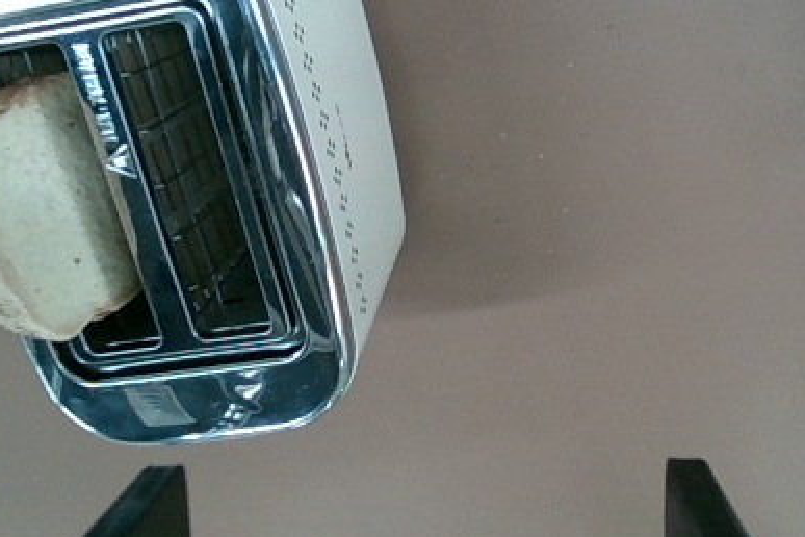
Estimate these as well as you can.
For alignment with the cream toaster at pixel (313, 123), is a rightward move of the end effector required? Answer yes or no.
No.

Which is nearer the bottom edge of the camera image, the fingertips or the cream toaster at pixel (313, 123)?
The fingertips.

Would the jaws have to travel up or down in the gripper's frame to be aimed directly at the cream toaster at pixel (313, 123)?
Up.

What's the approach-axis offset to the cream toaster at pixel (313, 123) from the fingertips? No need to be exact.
Approximately 0.18 metres.

